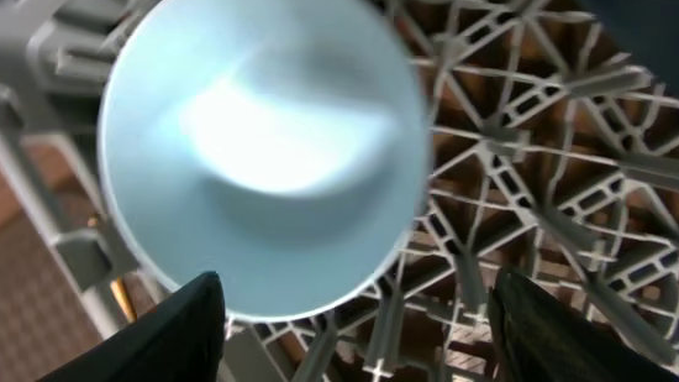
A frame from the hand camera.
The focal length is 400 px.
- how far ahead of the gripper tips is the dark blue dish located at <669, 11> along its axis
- Roughly 7.2 centimeters.
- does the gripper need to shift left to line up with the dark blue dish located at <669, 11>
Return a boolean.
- false
